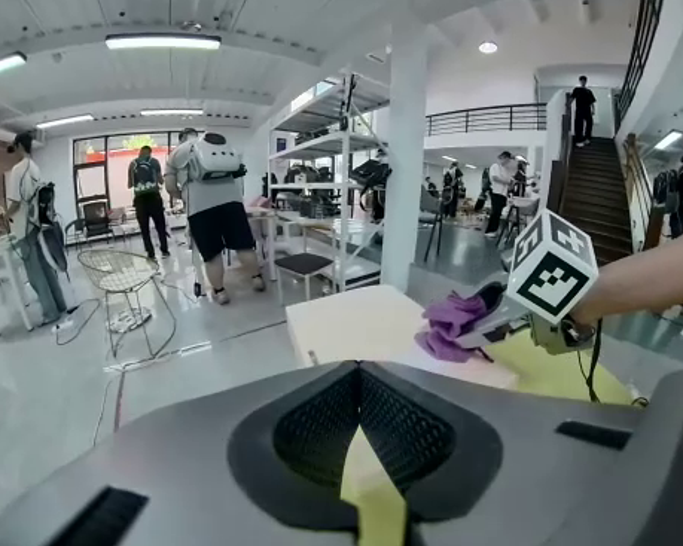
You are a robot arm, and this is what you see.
The point at (378, 81) is at a depth of 16 feet.
The point at (435, 216) is at a depth of 7 feet.
The point at (420, 109) is at a depth of 5 feet.
